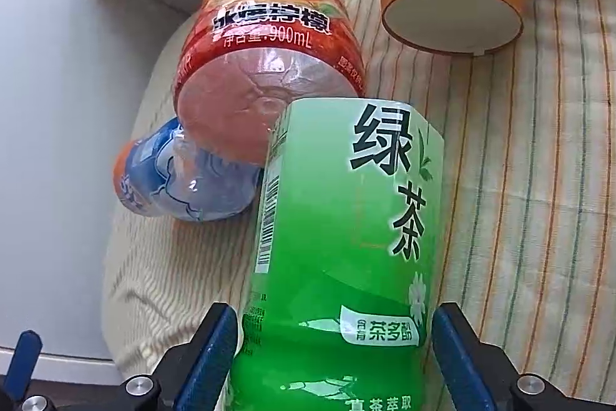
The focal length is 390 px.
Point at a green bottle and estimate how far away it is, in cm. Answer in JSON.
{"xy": [326, 388], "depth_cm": 9.1}
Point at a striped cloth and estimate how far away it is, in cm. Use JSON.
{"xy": [585, 258], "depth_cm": 10.0}
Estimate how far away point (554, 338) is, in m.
0.101
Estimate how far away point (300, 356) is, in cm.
9.5
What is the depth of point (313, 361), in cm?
9.4
